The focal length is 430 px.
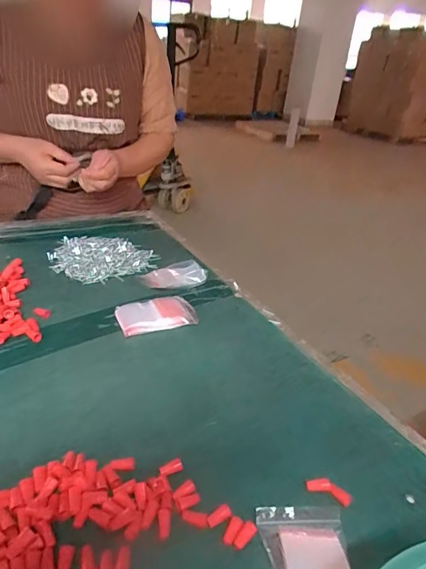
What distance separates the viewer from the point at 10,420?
456mm

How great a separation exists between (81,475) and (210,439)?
141 millimetres

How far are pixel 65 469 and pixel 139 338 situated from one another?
0.760 ft

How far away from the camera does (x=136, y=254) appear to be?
0.819 m

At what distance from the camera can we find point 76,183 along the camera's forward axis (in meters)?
0.936

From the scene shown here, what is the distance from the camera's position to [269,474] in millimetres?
433

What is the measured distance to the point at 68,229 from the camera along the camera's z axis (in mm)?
901

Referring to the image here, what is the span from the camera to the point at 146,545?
35.3 cm

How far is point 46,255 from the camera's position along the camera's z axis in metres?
0.772

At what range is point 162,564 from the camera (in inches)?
13.46

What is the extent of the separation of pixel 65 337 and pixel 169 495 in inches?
11.16

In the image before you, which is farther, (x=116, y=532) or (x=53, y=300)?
(x=53, y=300)

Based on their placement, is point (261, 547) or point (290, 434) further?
point (290, 434)

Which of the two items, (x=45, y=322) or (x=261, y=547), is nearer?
(x=261, y=547)

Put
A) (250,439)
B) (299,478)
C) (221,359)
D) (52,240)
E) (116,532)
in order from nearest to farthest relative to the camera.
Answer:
(116,532)
(299,478)
(250,439)
(221,359)
(52,240)

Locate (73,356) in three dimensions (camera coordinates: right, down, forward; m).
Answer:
(-0.183, 0.094, 0.559)

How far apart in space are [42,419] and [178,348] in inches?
7.81

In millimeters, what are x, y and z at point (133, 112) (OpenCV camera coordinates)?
(-187, -404, 1008)

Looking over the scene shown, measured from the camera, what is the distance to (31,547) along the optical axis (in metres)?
0.336

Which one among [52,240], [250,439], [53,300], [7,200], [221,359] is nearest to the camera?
[250,439]

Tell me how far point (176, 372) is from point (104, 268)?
0.279 metres

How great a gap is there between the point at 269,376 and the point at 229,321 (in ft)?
0.417

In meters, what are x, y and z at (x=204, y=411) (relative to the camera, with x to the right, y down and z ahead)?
(-0.010, 0.148, 0.501)
